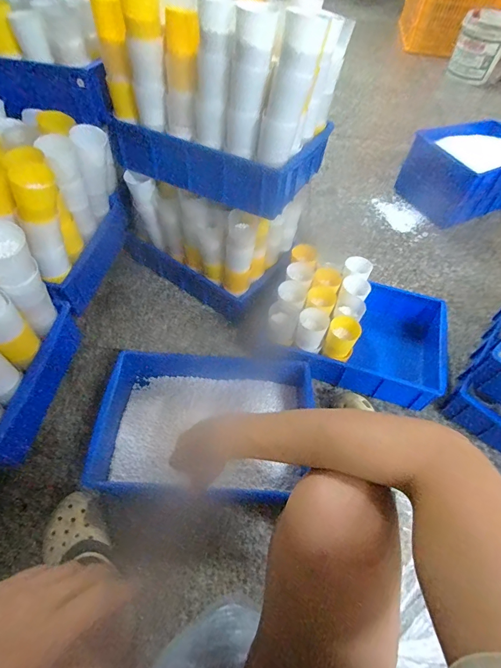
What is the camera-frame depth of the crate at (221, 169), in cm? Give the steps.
Opposite edges: (114, 156), (322, 160)
Physical size across the view: about 44.5 cm
Apparent size = sqrt((322 - 114)^2 + (160 - 156)^2) = 208 px
Focal length: about 360 px
Distance = focal length * physical size / apparent size = 360 * 44.5 / 208 = 77.0 cm
